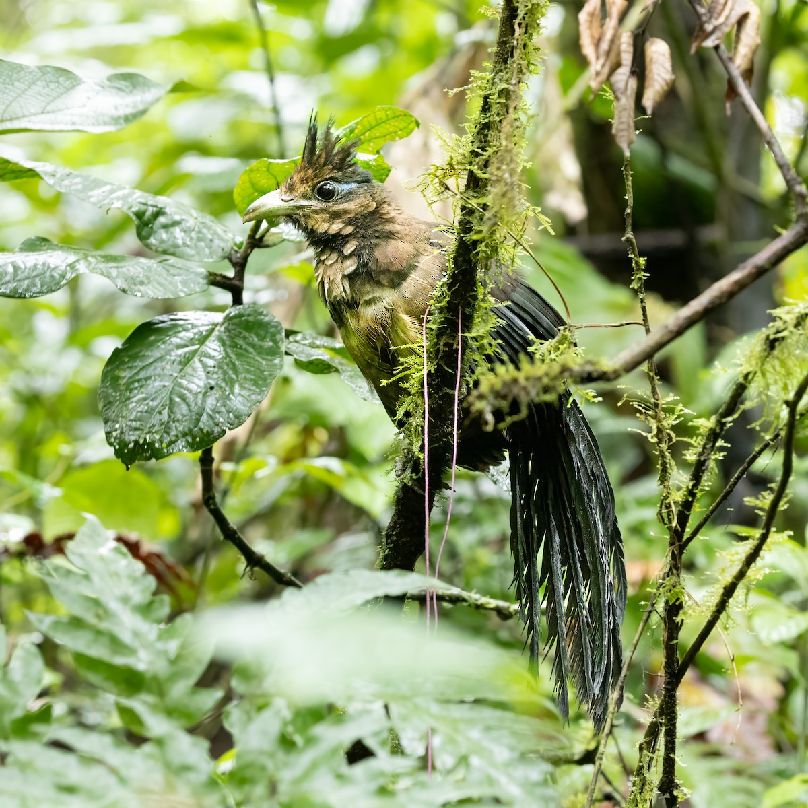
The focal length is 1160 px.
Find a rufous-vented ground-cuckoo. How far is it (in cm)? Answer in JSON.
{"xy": [540, 443], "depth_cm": 83.6}
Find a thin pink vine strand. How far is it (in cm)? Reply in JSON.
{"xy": [425, 493], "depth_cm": 67.7}
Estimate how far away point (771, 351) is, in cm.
60.8
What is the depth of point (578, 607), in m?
0.77
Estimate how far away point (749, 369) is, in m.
0.61
